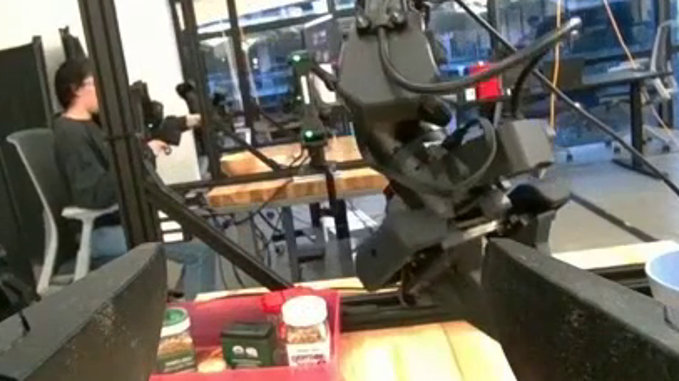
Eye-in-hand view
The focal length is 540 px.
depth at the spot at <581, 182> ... 431.7 centimeters
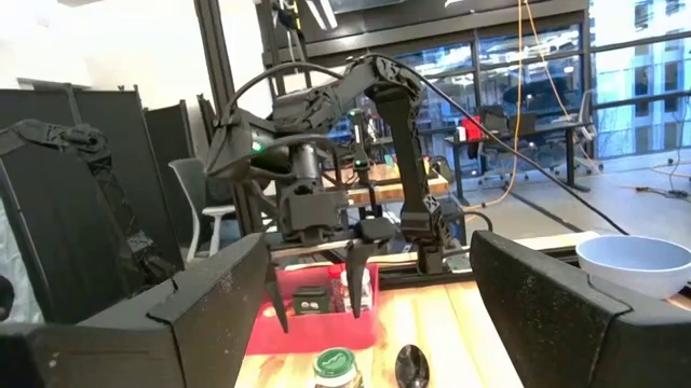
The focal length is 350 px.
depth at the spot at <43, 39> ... 317.0 centimeters
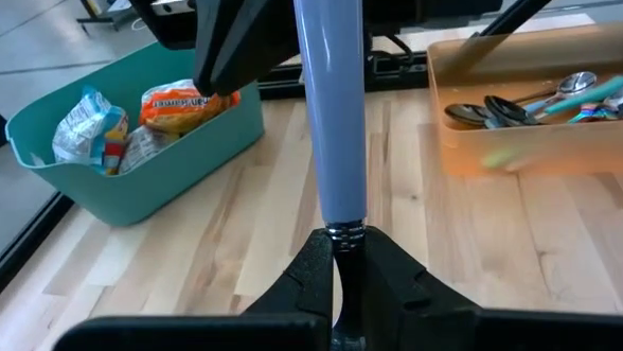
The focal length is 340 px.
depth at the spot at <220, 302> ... 31.2 centimeters
